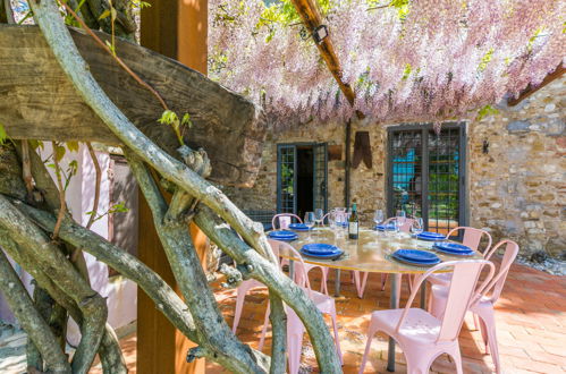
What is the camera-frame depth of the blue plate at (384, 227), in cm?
267.4
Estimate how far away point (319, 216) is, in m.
2.861
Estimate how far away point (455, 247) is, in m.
2.146
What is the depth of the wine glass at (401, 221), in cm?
308.4
